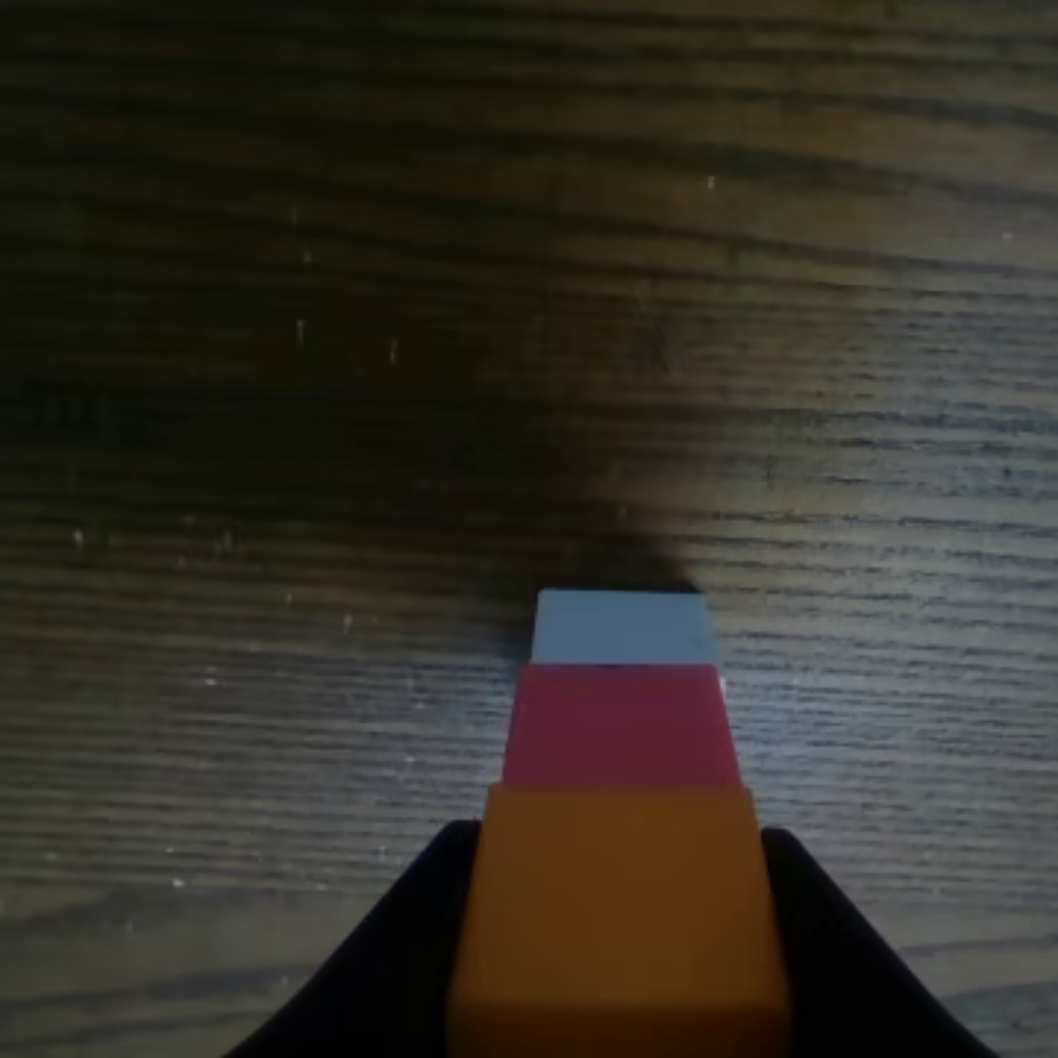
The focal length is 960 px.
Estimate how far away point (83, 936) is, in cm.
16.8
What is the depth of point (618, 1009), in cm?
6.8
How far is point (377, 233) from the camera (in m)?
0.129
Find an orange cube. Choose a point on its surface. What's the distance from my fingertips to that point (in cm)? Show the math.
Where the fingertips would meet: pixel (607, 884), depth ≈ 9.6 cm
Orange cube: pixel (621, 950), depth ≈ 7.3 cm
Ahead = object depth − fingertip depth = 7.3 − 9.6 = -2.3 cm
Right of the fingertips ≈ 0.1 cm
Down from the fingertips ≈ -0.4 cm
Distance = √(ahead² + right² + down²) = √((-2.3)² + 0.1² + (-0.4)²) = 2.3 cm
